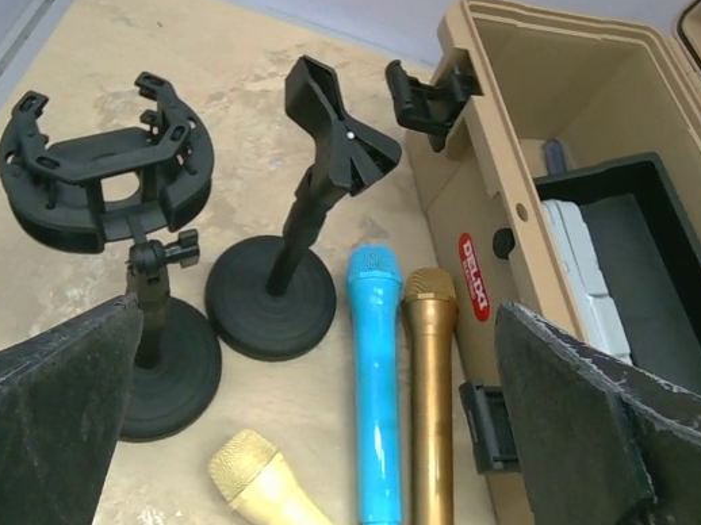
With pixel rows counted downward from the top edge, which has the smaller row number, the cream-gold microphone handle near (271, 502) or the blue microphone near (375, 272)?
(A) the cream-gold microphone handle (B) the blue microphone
B
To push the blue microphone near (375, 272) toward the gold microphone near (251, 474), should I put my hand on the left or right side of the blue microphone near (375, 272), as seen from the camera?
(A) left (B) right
B
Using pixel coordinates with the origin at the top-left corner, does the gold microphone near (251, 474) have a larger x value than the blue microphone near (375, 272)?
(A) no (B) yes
A
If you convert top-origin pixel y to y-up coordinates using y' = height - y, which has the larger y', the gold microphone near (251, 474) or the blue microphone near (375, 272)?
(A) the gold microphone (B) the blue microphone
B
